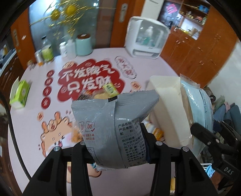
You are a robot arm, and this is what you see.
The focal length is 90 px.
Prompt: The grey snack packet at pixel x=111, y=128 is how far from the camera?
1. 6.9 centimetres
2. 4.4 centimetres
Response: 1

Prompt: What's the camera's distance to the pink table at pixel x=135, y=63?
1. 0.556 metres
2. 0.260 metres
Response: 1

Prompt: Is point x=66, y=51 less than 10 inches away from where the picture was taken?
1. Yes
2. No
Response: 2

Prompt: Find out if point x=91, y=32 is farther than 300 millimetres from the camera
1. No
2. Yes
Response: 2

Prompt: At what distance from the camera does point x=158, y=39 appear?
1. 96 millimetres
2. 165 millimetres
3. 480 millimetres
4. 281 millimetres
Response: 3

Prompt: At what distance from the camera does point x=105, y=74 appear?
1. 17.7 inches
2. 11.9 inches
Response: 1

